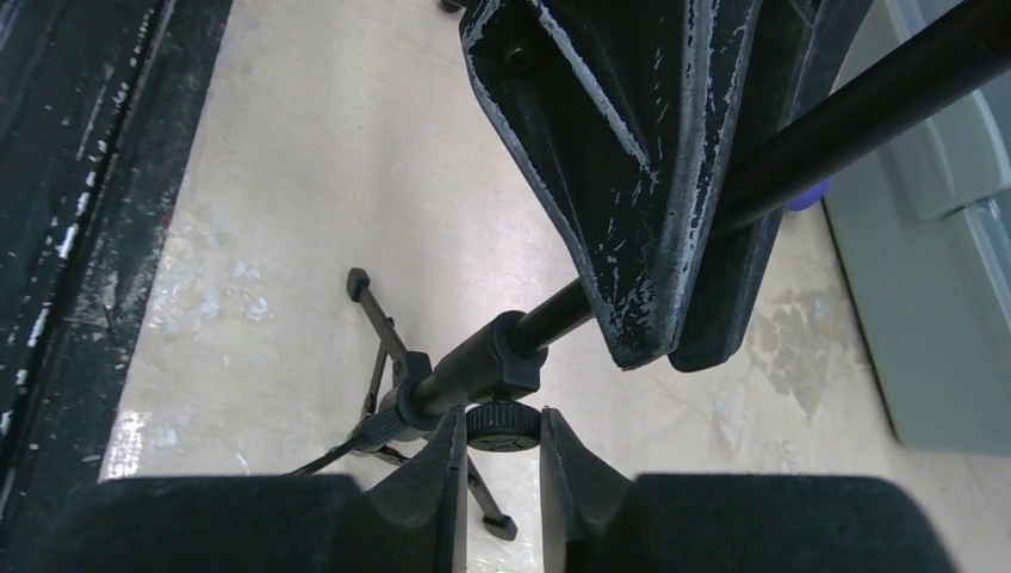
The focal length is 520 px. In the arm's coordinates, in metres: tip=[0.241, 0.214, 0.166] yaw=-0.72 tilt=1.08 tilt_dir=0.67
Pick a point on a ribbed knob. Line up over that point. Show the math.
Ribbed knob: pixel (502, 430)
Where the gripper would land: (415, 442)
Offset right in the picture ~ -0.007 m, after correcting for the viewing angle (in raw pixels, the point is right of the landing spot)
Offset up in the picture ~ -0.005 m, after correcting for the viewing angle (in raw pixels, the point is above the landing spot)
Picture right, in the arm's axes = (cos(yaw), sin(yaw)) = (cos(-0.72), sin(-0.72)) = (0.752, -0.659)
Picture up, in the arm's axes = (-sin(yaw), cos(yaw)) = (0.659, 0.752)
Move = offset right * picture right + offset up * picture up = -0.007 * (0.752, -0.659) + (-0.005) * (0.659, 0.752) = (-0.009, 0.001) m
New position = tip + move = (0.241, 0.214) + (-0.009, 0.001) = (0.232, 0.215) m
Length of the move = sqrt((-0.009)**2 + 0.001**2) = 0.009 m
Lined up to begin with (within 0.02 m)? 0.009 < 0.02, so yes
